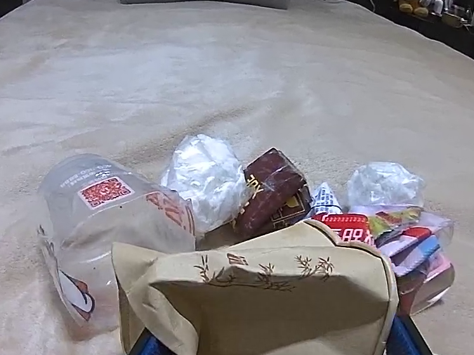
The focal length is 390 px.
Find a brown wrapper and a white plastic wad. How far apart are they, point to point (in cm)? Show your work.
Brown wrapper: pixel (271, 191), depth ≈ 23.3 cm
White plastic wad: pixel (204, 179), depth ≈ 21.4 cm
Difference across the image ≈ 3.7 cm
Depth difference = 23.3 - 21.4 = 1.9 cm
Straight-line distance = sqrt(difference across the image^2 + depth difference^2) = sqrt(3.7^2 + 1.9^2) = 4.2 cm
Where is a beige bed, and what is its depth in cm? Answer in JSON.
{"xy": [280, 89], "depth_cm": 43.4}
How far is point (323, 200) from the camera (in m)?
0.236
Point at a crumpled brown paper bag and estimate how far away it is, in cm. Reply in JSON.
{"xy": [273, 304], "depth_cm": 10.7}
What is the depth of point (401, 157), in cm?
35.4
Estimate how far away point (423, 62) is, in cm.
77.8
